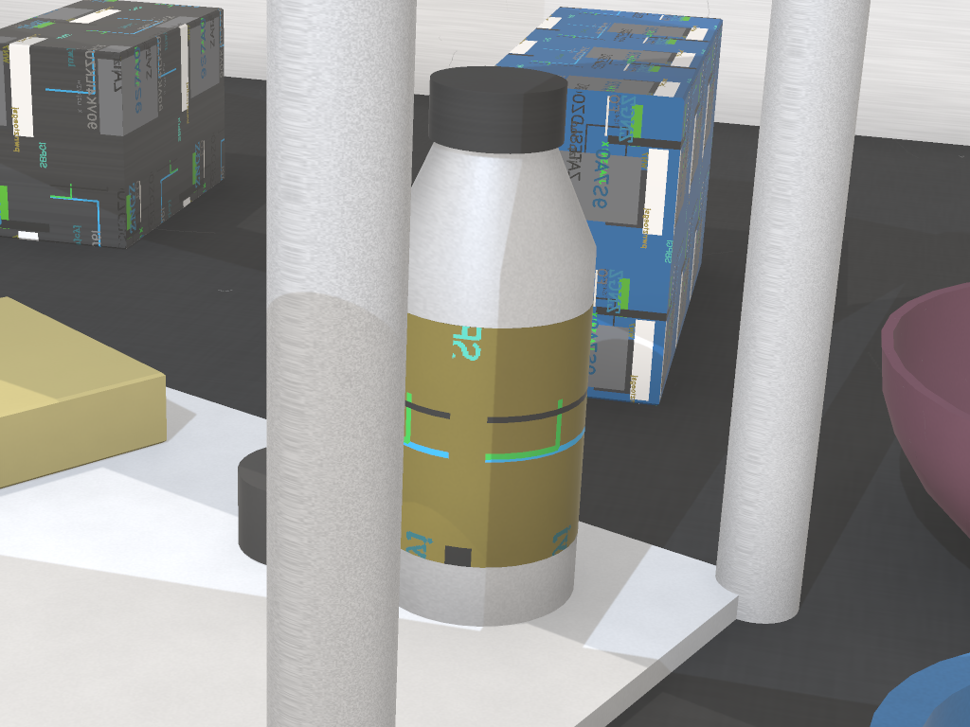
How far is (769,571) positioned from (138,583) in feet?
0.489

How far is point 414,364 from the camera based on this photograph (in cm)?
38.5

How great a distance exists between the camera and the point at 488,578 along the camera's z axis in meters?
0.396

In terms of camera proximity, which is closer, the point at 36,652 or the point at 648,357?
the point at 36,652

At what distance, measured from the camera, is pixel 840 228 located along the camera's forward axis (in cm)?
39.2

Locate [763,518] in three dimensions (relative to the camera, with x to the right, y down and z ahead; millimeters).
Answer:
(65, 36, 411)

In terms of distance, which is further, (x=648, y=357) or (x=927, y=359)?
(x=648, y=357)

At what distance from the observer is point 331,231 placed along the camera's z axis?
0.246 meters

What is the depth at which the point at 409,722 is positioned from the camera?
0.361 meters

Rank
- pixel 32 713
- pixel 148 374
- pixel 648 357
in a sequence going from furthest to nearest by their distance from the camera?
1. pixel 648 357
2. pixel 148 374
3. pixel 32 713

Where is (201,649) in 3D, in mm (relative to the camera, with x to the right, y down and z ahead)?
(-62, 63, 385)

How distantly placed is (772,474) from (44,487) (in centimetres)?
19.0

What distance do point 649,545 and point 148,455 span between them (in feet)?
0.465

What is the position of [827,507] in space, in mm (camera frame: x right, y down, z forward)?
(95, 40, 485)

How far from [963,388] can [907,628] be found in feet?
0.321

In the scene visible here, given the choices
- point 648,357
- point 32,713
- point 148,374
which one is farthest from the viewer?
point 648,357

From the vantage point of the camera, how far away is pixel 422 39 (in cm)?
98.2

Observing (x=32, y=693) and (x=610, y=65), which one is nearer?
(x=32, y=693)

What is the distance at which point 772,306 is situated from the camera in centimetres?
39.5

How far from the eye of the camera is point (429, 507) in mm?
393

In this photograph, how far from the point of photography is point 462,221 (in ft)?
1.223

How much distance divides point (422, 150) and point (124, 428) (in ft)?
1.346

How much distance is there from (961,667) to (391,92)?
0.148 metres
